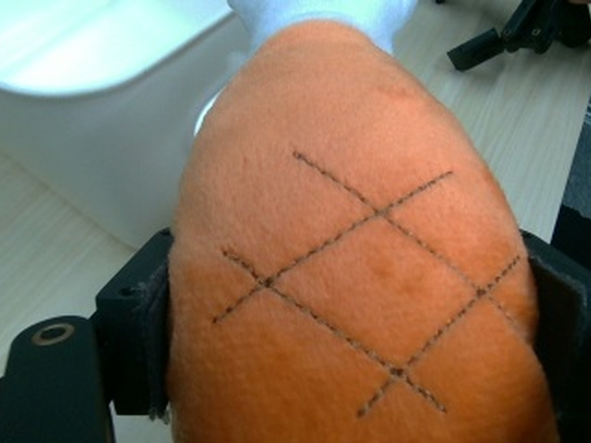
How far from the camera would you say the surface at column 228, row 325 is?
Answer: Approx. 2.4 in.
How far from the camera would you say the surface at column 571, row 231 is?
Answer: Approx. 15.5 in.
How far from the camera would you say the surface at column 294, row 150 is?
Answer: Approx. 2.7 in.
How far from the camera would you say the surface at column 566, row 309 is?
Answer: Approx. 2.6 in.
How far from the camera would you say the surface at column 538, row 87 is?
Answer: Approx. 13.6 in.
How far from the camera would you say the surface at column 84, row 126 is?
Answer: Approx. 5.3 in.
